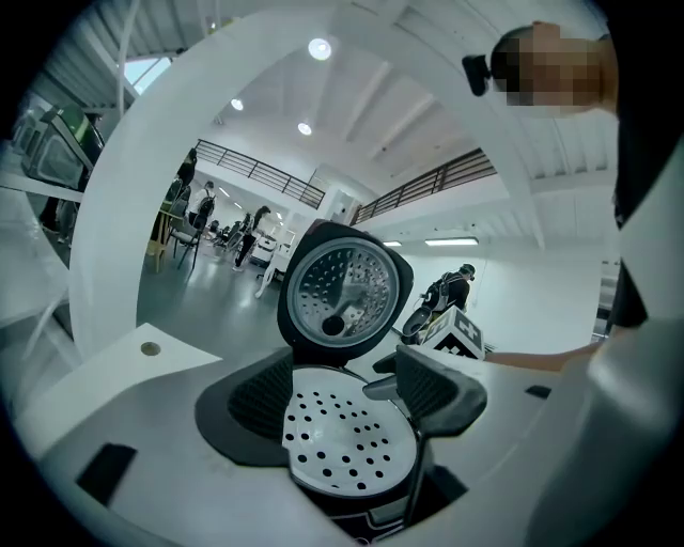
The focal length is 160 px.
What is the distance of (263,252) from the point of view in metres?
3.963

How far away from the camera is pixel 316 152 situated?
16.561ft

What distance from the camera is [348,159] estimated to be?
5360 mm

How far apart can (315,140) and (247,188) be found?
2973 millimetres

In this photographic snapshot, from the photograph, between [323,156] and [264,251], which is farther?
[323,156]

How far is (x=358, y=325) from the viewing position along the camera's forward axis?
34.2 cm

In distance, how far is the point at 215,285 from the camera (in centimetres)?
206.1

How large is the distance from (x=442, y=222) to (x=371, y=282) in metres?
3.066

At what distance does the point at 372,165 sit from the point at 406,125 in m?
2.215

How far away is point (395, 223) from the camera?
139.58 inches

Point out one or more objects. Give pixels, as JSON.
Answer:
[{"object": "steamer tray", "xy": [342, 439]}]

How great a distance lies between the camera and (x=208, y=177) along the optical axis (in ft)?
13.795

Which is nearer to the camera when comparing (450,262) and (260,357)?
(260,357)

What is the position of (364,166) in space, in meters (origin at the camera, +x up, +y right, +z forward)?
(4.035, 0.726, 5.558)

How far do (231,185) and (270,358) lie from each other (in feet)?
22.009

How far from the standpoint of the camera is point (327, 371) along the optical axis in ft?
0.967

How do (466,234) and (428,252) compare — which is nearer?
(466,234)

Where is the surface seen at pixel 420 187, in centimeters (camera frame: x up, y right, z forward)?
(181.9, 162.4, 311.3)
